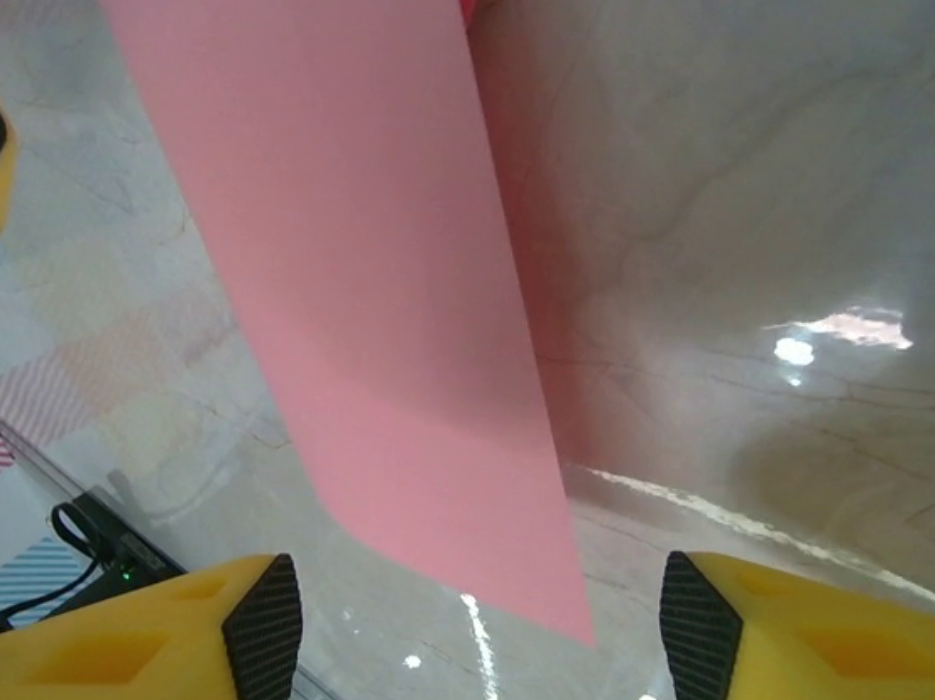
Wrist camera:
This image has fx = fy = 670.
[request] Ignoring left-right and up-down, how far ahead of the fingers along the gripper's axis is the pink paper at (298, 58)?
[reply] ~4.8 centimeters
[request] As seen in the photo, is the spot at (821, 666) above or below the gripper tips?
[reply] below
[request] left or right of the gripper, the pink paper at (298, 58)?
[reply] left
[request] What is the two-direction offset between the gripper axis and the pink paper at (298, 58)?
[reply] left 2.9 centimeters, up 6.5 centimeters
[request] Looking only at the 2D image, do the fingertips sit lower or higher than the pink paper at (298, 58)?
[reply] lower
